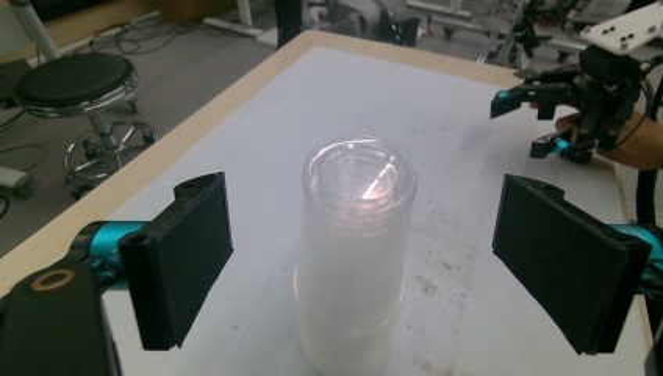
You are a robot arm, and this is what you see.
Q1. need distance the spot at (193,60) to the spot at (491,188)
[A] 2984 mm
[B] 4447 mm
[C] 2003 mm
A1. C

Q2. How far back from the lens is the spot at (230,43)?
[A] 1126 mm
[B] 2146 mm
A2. B

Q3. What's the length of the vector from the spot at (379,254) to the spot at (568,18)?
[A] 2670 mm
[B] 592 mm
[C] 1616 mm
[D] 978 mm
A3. A

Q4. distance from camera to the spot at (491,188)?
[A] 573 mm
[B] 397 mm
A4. B

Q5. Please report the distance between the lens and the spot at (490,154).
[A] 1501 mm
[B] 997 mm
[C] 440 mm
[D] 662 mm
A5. C

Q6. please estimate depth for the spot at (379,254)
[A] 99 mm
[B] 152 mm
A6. B

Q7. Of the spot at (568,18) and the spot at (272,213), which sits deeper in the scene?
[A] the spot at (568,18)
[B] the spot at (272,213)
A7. A

